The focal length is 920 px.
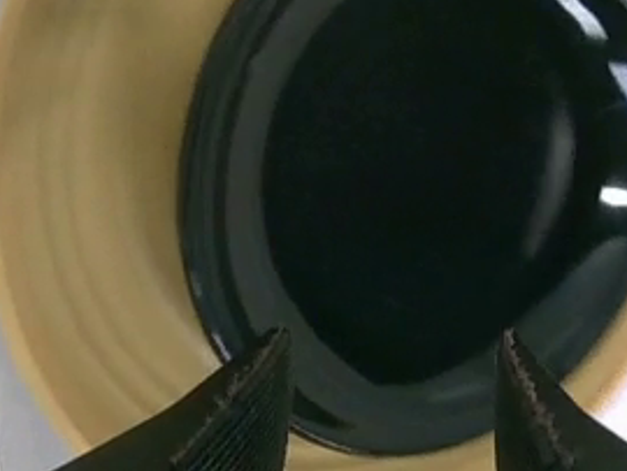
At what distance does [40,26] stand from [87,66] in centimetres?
1.2

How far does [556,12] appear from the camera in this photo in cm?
22.0

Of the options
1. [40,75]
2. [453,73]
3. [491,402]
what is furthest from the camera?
[491,402]

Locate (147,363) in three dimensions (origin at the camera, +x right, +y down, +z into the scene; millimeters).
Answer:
(-35, 27, 202)

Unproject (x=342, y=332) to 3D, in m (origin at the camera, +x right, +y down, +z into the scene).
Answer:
(0.007, 0.023, 0.217)

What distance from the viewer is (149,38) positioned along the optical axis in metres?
0.184

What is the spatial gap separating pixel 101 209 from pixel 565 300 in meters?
0.129

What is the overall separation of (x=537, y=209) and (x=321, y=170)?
66 mm

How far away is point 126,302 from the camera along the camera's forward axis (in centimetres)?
19.5

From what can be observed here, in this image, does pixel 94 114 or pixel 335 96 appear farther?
pixel 335 96

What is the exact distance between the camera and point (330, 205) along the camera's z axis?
21.0cm

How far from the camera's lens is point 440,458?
0.247 m

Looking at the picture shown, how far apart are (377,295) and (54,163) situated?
8.2cm

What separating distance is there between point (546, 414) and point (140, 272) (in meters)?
0.112

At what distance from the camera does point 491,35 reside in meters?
0.217

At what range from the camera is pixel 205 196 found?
190 millimetres

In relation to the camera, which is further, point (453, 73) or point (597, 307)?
point (597, 307)

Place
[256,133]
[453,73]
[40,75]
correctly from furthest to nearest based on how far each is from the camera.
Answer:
[453,73] → [256,133] → [40,75]

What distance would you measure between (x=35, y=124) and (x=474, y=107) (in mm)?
103

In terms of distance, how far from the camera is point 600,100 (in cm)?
23.4

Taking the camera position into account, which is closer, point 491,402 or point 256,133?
point 256,133

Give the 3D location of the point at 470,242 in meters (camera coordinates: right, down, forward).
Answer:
(0.040, 0.002, 0.231)

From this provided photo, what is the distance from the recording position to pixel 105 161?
0.185m
